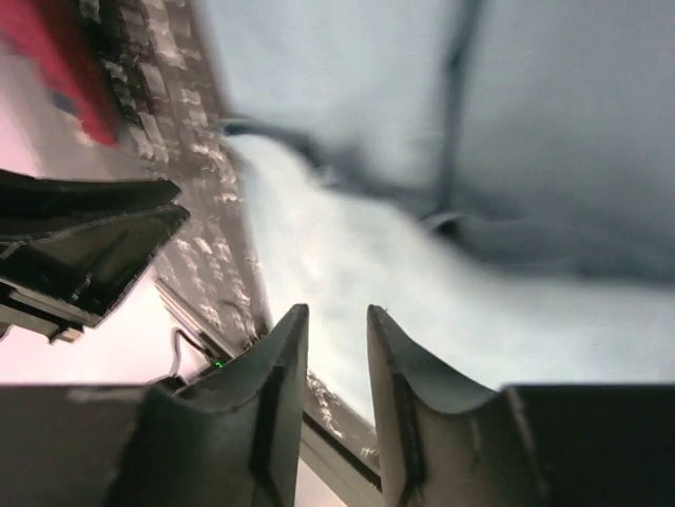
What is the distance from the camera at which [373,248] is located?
0.203m

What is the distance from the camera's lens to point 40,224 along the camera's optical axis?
0.215 meters

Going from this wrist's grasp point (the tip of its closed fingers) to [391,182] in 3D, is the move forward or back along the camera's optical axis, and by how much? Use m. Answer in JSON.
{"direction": "forward", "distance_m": 0.038}

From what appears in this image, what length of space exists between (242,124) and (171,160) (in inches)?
8.54

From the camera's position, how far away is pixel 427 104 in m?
0.161

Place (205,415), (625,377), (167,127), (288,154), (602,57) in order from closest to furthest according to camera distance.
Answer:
(205,415) → (602,57) → (625,377) → (288,154) → (167,127)

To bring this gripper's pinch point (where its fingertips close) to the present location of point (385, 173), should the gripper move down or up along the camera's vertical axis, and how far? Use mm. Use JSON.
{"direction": "up", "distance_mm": 58}

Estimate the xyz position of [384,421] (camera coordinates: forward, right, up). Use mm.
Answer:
(94, 10, -37)

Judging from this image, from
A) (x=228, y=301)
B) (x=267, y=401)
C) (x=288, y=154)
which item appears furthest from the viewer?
(x=228, y=301)

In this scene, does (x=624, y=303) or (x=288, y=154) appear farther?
(x=288, y=154)

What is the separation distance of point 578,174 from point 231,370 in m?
0.131

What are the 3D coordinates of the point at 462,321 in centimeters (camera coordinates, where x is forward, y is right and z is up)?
(18.3, 5.4, -2.8)

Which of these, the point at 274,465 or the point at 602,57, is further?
the point at 602,57

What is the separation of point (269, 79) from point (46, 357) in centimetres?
78.6

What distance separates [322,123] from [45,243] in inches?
6.32

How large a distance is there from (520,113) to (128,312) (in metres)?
0.870

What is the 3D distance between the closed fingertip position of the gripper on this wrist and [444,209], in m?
0.071

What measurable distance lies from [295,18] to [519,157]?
121 millimetres

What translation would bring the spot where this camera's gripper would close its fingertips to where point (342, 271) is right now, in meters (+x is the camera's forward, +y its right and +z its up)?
(0.088, 0.002, 0.011)

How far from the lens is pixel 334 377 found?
324 mm

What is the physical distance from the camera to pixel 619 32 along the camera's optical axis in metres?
0.117

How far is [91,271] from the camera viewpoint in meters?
0.238

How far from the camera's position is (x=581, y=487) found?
2.9 centimetres

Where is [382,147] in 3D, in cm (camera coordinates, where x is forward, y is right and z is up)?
(18.5, 1.8, 5.0)

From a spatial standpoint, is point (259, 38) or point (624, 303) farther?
point (259, 38)

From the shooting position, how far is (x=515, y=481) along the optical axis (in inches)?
1.29

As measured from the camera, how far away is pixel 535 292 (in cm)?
15.5
